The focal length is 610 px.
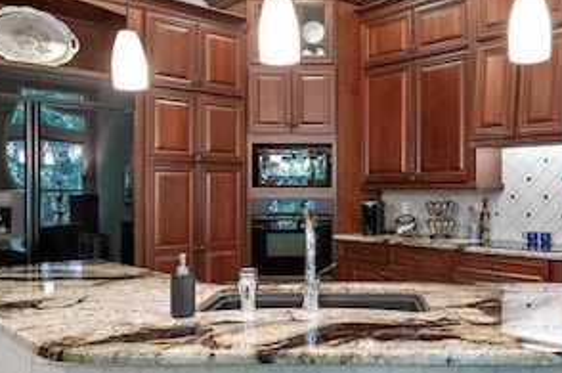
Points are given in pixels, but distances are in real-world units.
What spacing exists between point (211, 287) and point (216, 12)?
285 centimetres

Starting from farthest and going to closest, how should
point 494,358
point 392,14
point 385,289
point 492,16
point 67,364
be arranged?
point 392,14 → point 492,16 → point 385,289 → point 67,364 → point 494,358

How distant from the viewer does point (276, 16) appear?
1901 mm

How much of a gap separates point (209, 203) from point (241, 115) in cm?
73

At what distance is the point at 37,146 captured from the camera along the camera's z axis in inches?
153

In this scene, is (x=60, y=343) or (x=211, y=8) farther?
(x=211, y=8)

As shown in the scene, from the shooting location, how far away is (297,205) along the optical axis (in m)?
4.74

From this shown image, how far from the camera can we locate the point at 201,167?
15.1 ft

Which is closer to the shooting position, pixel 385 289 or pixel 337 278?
pixel 385 289

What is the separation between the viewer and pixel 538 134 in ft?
11.6

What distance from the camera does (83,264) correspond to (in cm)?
299

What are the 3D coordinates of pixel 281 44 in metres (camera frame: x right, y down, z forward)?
(0.01, -0.45, 1.92)

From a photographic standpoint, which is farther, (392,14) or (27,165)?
(392,14)

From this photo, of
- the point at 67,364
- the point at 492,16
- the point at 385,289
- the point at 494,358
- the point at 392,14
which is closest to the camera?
the point at 494,358

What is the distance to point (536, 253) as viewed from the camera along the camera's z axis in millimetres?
3343

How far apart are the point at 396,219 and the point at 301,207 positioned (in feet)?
2.50

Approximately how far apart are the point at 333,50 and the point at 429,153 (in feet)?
3.64

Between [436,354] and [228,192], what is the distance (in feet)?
11.4

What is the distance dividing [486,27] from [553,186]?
1.15 meters

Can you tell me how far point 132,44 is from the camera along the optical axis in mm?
2265

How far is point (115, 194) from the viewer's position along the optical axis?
4199 millimetres

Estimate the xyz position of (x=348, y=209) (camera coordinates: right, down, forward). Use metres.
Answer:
(0.54, 0.18, 4.69)

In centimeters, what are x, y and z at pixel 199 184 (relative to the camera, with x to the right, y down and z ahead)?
(-57, -2, 458)
